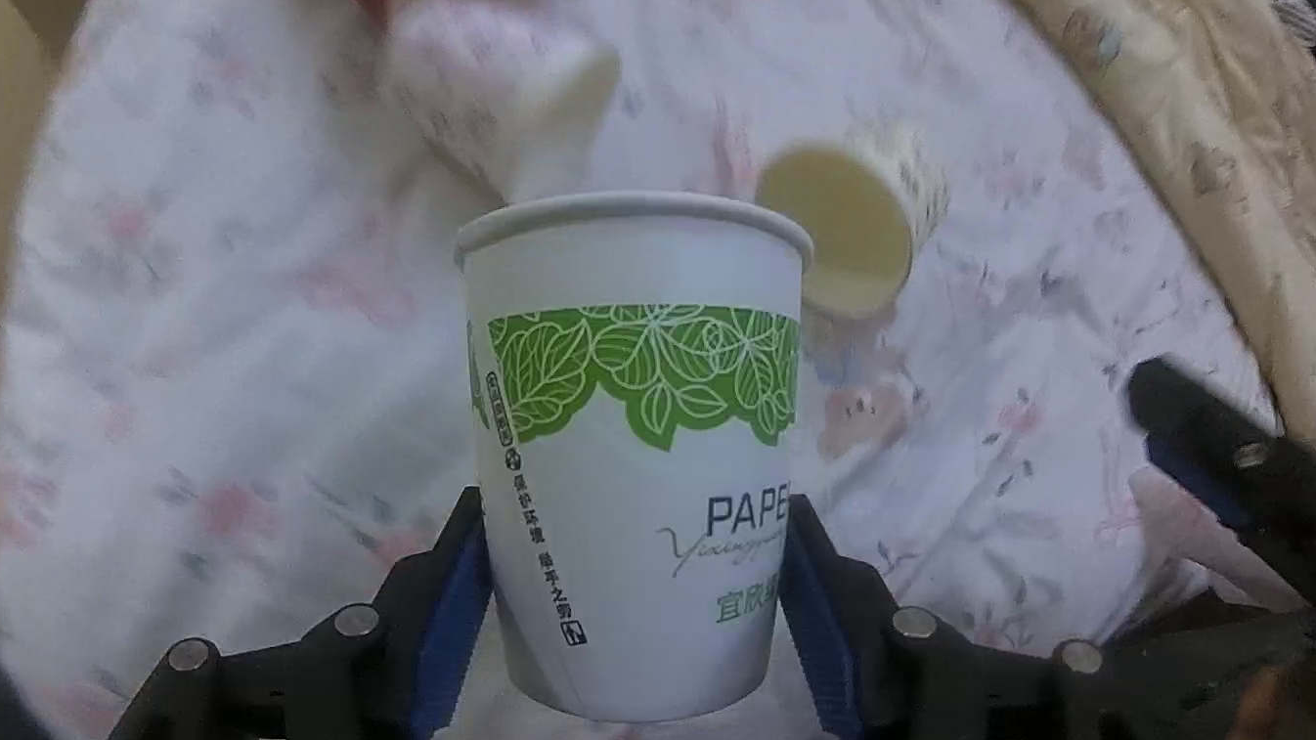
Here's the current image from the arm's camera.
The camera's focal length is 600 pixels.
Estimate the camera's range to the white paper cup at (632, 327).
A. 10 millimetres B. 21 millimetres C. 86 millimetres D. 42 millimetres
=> C
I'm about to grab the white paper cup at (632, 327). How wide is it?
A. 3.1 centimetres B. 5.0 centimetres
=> B
